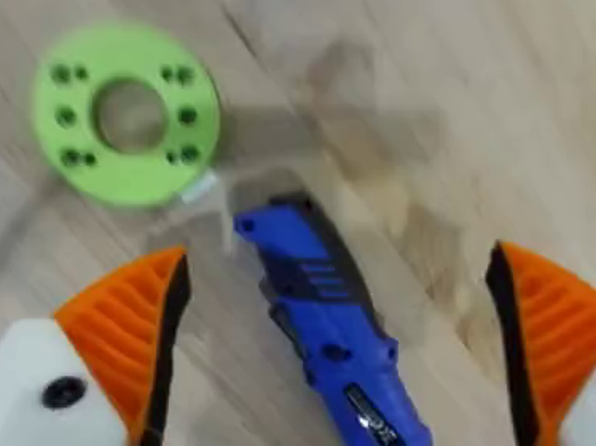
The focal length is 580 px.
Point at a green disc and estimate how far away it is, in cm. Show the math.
Position in the image: (107, 54)
Opposite edges: (34, 114), (219, 114)
Apparent span = 219 − 34 = 185 px
Actual span ≈ 8.7 cm
Distance from the camera = focal length × actual span / apparent span = 580 × 8.7 / 185 = 27.3 cm
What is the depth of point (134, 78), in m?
0.288
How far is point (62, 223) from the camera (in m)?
0.311
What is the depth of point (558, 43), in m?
0.352
